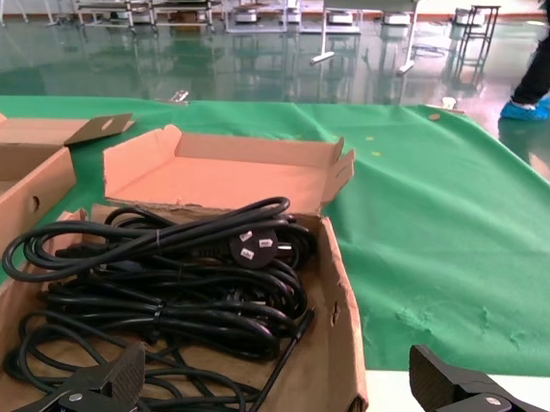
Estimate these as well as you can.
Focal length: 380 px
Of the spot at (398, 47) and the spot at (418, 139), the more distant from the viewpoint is the spot at (398, 47).
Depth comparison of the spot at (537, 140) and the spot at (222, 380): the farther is the spot at (537, 140).
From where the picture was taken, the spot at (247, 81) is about 296cm away.
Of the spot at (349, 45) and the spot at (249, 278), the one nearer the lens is the spot at (249, 278).
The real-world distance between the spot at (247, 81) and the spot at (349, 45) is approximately 139cm.
